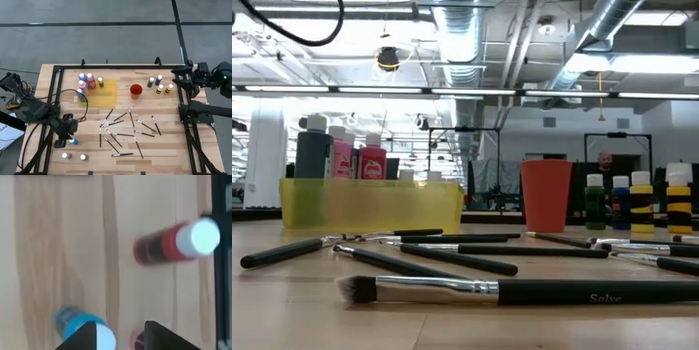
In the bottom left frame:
Input: Ranking the point at [70, 291] and the point at [159, 203] by distance from the camera, which comes out farther? Answer in a sentence.
Output: The more distant is the point at [159, 203].
Input: Find the depth of the point at [65, 184]. Answer in m. Answer in a sentence.
Output: That's 0.266 meters.
Input: I'd like the distance from the camera to the point at [94, 238]. Answer in m. Answer in a sentence.
Output: The depth is 0.272 meters.
Input: The point at [211, 308] or the point at [93, 303]: which one is farther away from the camera? Answer in a sentence.
Output: The point at [211, 308] is farther.
Input: What is the Euclidean distance between the point at [211, 308] and the point at [159, 203], in m? Answer in a sentence.
Output: They're about 0.142 meters apart.
